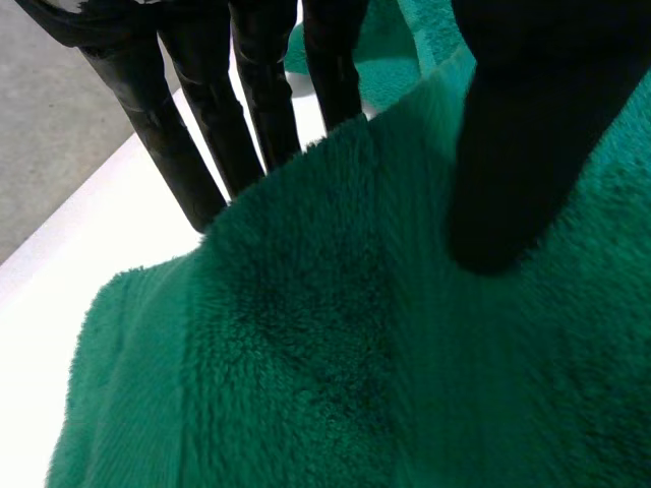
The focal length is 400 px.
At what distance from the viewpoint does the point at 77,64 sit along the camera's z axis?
501mm

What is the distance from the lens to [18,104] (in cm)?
47.3

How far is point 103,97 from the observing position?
0.527m

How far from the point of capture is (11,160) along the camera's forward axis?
1.578 feet

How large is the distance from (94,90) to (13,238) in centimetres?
21.5

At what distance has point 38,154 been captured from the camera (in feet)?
1.628

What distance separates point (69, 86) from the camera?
0.501 metres

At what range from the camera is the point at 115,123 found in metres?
0.543

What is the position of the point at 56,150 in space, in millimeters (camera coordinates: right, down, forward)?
(-346, -124, 508)

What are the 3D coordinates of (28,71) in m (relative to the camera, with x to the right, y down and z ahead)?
(-0.355, -0.210, 0.472)

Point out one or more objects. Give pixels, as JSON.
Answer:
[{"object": "towel", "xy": [306, 357]}]

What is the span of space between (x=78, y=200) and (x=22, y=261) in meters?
0.096

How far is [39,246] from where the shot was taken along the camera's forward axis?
0.463 metres
